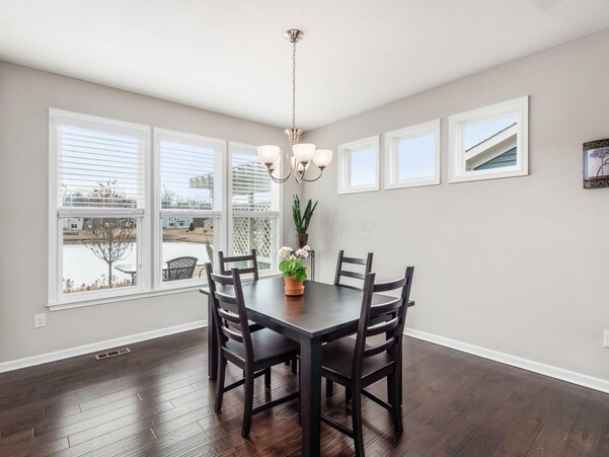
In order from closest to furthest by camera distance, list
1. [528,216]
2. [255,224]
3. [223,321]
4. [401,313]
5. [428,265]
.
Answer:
1. [401,313]
2. [223,321]
3. [528,216]
4. [428,265]
5. [255,224]

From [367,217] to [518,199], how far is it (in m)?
1.76

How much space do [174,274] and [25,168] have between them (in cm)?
179

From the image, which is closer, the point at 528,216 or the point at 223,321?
the point at 223,321

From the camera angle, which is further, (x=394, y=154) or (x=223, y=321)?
(x=394, y=154)

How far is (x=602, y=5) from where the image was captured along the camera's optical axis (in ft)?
7.56

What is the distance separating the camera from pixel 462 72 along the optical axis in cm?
331

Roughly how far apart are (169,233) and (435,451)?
3434 mm

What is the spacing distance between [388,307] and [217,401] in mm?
1395

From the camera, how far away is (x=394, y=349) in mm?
2118

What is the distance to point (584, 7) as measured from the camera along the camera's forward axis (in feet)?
7.62

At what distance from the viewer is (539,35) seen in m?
2.68

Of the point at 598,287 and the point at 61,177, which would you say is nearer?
the point at 598,287

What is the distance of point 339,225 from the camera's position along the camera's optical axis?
188 inches

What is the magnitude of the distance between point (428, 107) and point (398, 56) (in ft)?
3.16

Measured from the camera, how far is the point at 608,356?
260 centimetres

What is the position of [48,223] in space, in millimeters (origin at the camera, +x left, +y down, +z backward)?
(2474, -49, -3267)

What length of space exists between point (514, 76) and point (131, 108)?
12.9 feet

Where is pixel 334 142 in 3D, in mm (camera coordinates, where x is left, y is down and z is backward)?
(-443, -1252, -4867)

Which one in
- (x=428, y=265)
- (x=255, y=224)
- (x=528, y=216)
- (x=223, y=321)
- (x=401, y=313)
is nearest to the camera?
(x=401, y=313)

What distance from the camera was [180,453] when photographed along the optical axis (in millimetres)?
1935

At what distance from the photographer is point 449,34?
2.65 metres

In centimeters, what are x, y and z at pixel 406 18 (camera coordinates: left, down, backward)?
(-75, -153, -244)
